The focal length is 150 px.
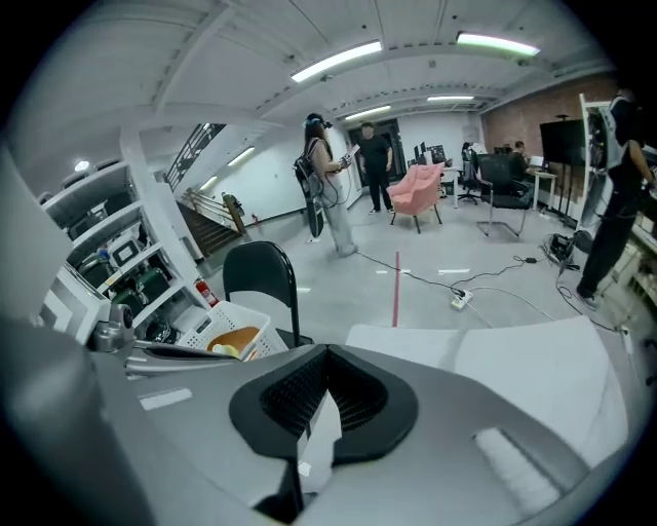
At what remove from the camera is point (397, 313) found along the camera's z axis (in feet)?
3.283

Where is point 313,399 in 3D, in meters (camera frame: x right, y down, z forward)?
(-0.010, 0.082, 0.080)

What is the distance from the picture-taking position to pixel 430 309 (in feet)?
3.061

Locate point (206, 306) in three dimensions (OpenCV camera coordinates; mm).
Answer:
(-1259, 395, 1333)

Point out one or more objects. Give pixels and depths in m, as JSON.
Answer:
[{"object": "pink armchair", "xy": [422, 185], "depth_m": 1.765}]

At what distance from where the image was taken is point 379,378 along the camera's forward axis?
0.218ft

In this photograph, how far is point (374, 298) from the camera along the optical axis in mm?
1192

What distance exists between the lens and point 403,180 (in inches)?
82.15

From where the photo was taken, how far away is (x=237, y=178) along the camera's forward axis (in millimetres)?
4410

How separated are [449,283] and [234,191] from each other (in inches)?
250.20

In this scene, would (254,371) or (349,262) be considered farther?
(349,262)

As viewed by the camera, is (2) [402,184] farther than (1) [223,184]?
No

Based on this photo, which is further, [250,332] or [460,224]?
[460,224]

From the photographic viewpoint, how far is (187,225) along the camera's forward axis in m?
2.737

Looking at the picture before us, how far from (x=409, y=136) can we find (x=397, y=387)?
20.944 ft

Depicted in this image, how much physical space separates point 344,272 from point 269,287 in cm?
118.7

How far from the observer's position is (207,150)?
2.931 m

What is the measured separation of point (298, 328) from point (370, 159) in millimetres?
3147
